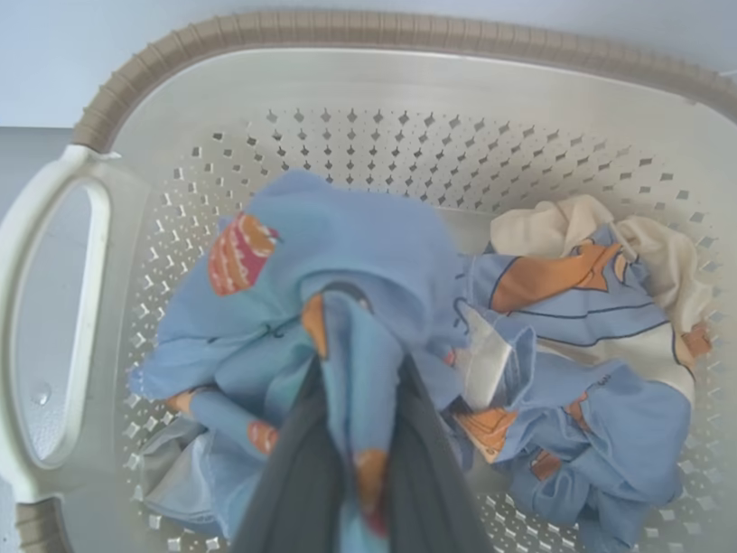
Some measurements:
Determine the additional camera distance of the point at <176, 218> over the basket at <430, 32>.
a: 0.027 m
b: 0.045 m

b

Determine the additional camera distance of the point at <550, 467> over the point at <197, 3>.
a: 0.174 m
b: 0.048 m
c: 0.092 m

b

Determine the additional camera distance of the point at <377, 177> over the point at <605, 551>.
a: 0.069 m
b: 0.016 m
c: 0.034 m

a

